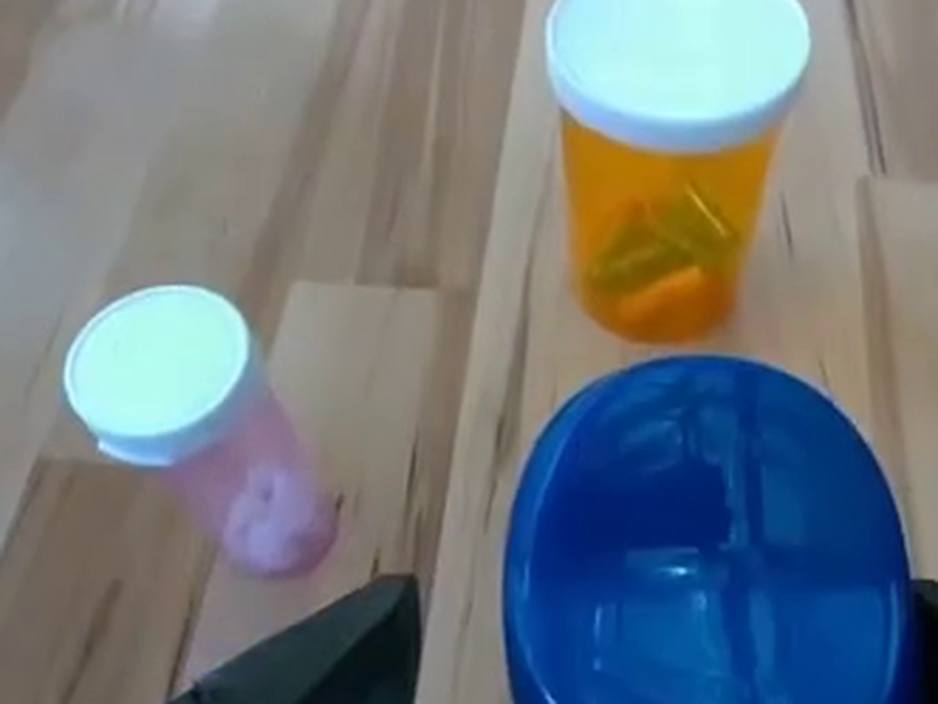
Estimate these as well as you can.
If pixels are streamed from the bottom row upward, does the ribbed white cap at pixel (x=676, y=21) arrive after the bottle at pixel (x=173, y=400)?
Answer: yes
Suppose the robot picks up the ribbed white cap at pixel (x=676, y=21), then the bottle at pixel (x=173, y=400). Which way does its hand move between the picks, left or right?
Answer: left
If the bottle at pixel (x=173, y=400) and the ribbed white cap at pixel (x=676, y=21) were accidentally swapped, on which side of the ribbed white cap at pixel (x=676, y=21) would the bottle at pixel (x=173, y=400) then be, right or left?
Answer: right
